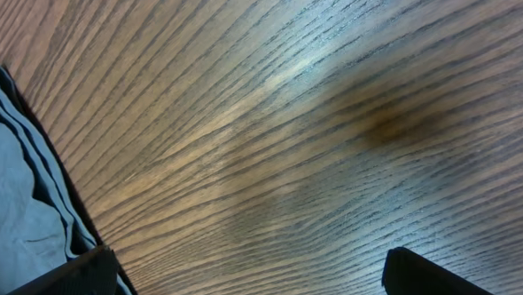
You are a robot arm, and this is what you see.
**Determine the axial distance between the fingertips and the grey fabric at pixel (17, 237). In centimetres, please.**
Estimated 11 centimetres.

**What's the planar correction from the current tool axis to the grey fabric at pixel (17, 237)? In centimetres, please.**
Aligning the claw with the grey fabric at pixel (17, 237) in the gripper frame takes 19 centimetres left and 9 centimetres down.

